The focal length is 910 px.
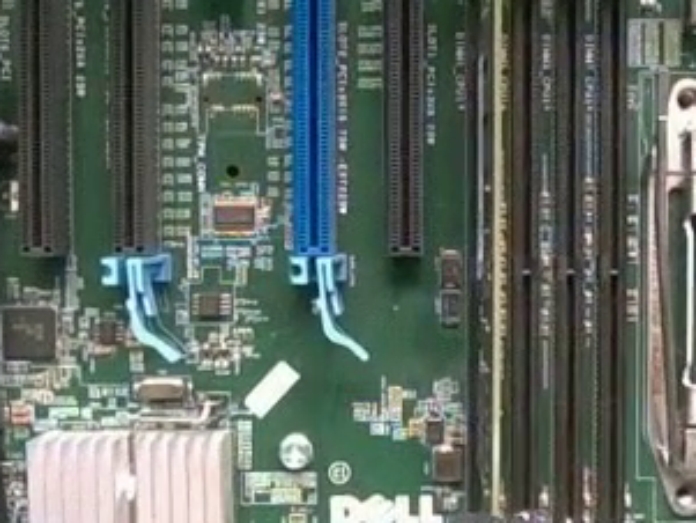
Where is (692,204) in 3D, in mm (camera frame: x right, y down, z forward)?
(81, -13, 207)

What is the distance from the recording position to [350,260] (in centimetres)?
21.7

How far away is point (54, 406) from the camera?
22.3cm

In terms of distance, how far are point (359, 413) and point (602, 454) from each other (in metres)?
0.059

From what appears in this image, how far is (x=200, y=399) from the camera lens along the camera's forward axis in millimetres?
219

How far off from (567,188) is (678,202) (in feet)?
0.089

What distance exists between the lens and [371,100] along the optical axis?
0.710 feet

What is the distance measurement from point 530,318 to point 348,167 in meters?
0.056

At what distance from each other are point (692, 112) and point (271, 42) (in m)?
0.102

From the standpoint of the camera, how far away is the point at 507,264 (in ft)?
0.700

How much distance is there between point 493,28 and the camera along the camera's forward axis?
203 millimetres

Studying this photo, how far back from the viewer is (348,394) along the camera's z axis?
0.218 m

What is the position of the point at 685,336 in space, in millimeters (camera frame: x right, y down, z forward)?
(81, 18, 211)

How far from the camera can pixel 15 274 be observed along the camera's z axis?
0.223 metres

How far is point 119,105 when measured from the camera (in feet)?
0.697

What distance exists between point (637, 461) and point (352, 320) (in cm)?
7.6

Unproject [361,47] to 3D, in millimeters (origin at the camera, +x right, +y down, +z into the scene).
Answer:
(4, -51, 216)
